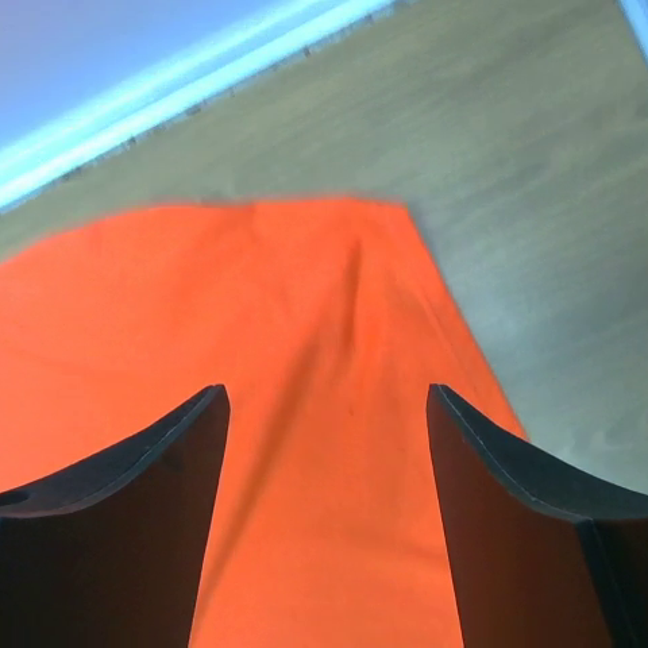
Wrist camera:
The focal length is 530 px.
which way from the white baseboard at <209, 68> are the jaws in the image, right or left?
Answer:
Right.
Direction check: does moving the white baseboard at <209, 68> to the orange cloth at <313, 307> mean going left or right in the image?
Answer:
Right.
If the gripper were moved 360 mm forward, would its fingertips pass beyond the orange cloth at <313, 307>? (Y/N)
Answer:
Y.
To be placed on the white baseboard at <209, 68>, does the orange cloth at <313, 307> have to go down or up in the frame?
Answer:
Up.
